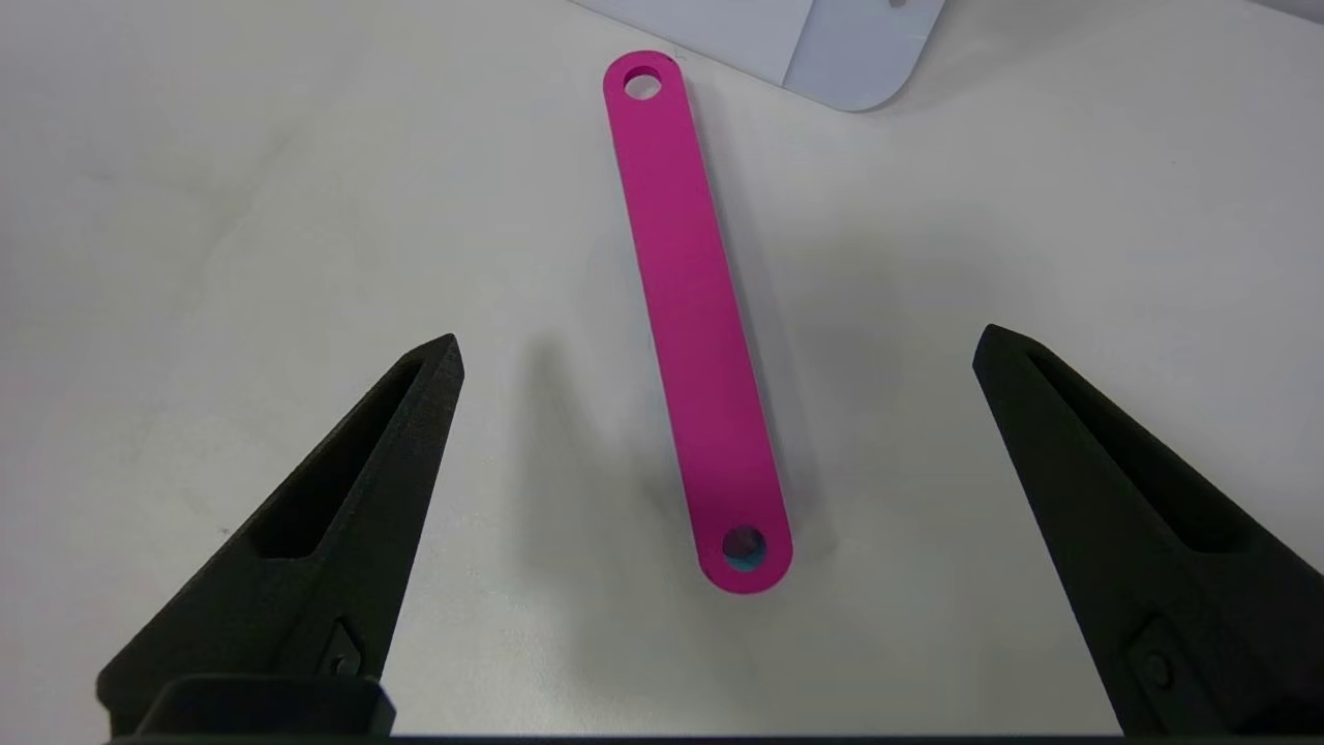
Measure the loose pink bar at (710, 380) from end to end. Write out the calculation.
True size: about 13.0 cm
Edge pixels: (642, 51), (754, 593)
Apparent size = sqrt((754 - 642)^2 + (593 - 51)^2) = 553 px
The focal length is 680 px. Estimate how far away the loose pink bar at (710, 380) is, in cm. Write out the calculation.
Distance = focal length * true size / apparent size = 680 * 13.0 / 553 = 16.0 cm
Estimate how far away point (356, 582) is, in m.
0.084
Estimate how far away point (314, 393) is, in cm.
16.5
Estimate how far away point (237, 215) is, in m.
0.178
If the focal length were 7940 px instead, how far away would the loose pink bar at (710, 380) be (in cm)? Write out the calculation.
Distance = focal length * true size / apparent size = 7940 * 13.0 / 553 = 186.7 cm
